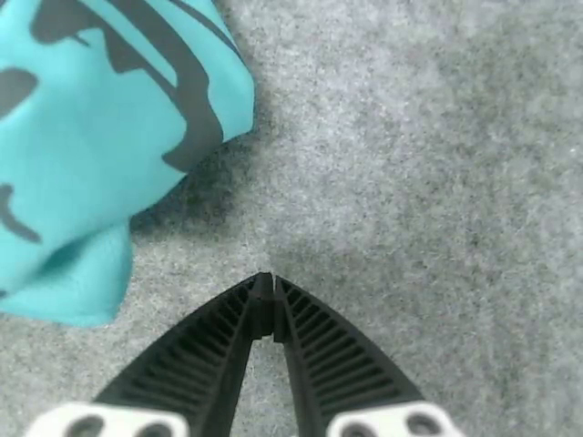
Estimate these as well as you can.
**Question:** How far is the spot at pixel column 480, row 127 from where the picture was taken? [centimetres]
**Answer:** 14 centimetres

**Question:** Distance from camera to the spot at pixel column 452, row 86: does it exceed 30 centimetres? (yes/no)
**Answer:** No

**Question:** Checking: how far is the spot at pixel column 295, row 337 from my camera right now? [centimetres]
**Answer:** 10 centimetres

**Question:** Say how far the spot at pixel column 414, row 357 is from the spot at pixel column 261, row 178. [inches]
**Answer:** 3 inches

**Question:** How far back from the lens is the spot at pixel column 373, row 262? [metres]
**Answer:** 0.14 metres

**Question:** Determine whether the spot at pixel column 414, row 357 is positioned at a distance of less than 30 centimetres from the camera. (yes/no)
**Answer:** Yes

